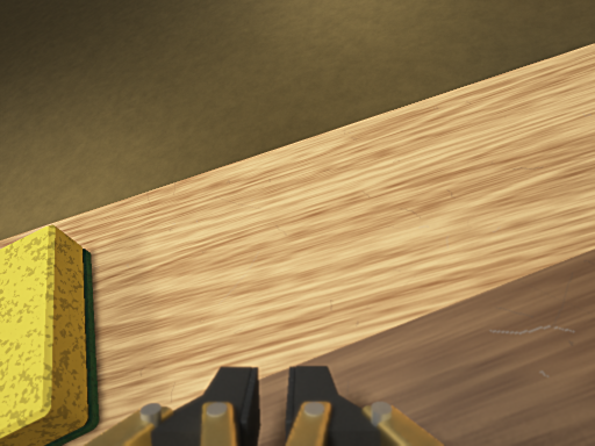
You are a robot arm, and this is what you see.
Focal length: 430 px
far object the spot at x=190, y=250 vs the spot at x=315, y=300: The spot at x=190, y=250
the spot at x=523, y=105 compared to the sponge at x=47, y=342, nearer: The sponge at x=47, y=342
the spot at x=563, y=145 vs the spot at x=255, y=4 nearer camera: The spot at x=563, y=145
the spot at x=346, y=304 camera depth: 17.3cm
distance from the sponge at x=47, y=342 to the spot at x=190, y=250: 7.2cm
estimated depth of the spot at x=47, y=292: 18.5cm
